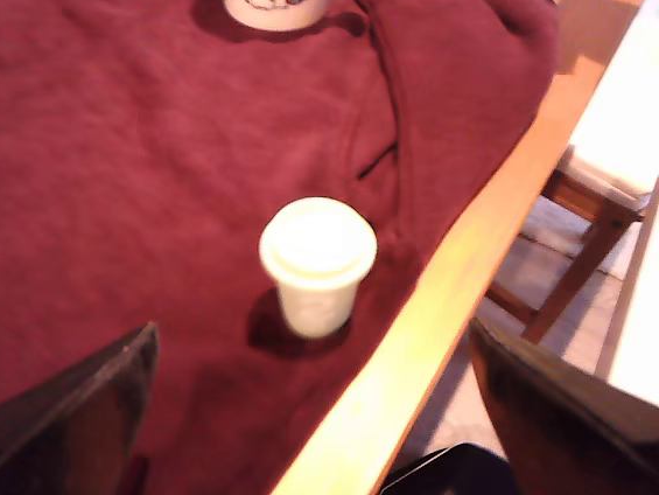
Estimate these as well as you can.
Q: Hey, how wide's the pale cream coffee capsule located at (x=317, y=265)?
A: About 34 millimetres.
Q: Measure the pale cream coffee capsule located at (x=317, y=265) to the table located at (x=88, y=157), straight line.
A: About 144 millimetres.
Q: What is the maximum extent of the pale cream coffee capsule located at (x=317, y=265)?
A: About 49 millimetres.
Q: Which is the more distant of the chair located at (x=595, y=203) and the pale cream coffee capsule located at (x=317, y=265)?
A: The chair.
